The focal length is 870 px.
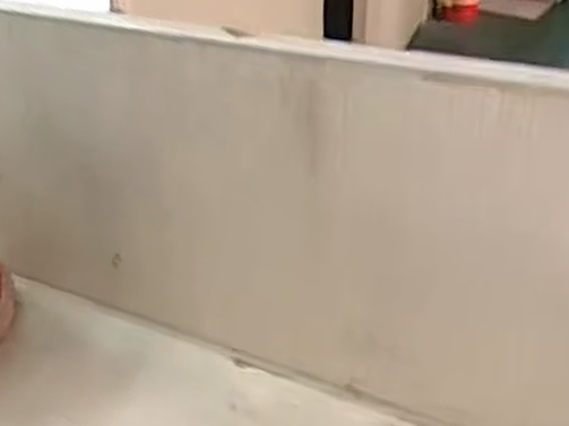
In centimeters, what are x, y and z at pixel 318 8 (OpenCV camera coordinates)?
(9.3, -58.0, 253.5)

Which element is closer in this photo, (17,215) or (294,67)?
(294,67)

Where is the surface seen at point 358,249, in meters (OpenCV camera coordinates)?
(0.049, 0.025, 0.600)

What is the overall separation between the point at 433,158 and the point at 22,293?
1.344ft

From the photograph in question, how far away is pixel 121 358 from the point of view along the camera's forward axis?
2.302 feet

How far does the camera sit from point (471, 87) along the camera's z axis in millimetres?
502

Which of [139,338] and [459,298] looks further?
[139,338]

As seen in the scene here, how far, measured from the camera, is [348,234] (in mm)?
598

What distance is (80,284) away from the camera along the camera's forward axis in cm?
74.2

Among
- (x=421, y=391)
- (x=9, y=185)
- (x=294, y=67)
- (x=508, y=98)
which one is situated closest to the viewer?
(x=508, y=98)

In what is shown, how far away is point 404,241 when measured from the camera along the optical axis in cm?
58.1

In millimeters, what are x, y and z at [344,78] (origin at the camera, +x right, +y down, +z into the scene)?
(35, -81, 536)

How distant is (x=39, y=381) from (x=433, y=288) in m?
0.324

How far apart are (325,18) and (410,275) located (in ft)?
6.321

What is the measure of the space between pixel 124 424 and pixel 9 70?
0.287m

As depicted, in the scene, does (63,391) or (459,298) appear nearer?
(459,298)

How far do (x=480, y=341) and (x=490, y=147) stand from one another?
0.146m

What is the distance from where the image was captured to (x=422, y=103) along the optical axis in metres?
0.519

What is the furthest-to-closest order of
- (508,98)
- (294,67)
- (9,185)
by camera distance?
(9,185), (294,67), (508,98)

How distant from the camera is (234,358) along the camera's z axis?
2.297 feet

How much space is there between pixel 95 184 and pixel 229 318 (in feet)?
0.498

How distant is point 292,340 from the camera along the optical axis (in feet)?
2.193

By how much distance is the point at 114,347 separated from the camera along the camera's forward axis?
0.712m
